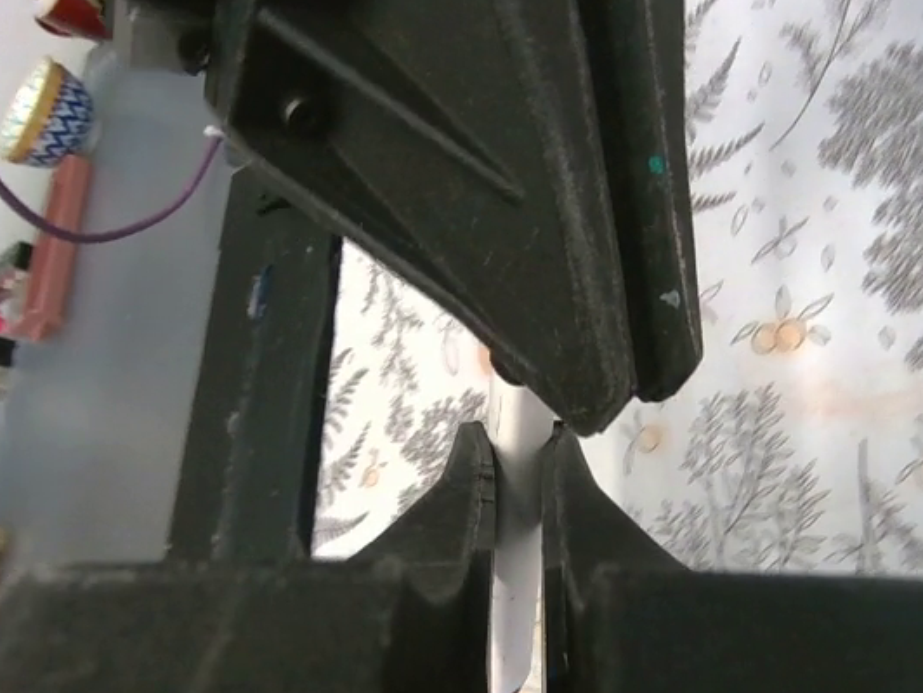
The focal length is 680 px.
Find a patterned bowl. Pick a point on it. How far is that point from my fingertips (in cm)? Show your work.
Where the fingertips would meet: pixel (523, 443), depth: about 14.9 cm
Patterned bowl: pixel (49, 120), depth: about 67.8 cm
Ahead = object depth - fingertip depth = 67.8 - 14.9 = 52.9 cm
Right of the fingertips: about -48.2 cm
Down from the fingertips: about -25.5 cm
Straight-line distance = sqrt(ahead^2 + right^2 + down^2) = sqrt(52.9^2 + (-48.2)^2 + (-25.5)^2) = 76.0 cm
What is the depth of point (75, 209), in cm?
68.5
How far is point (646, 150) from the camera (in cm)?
10.4
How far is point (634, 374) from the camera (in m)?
0.108
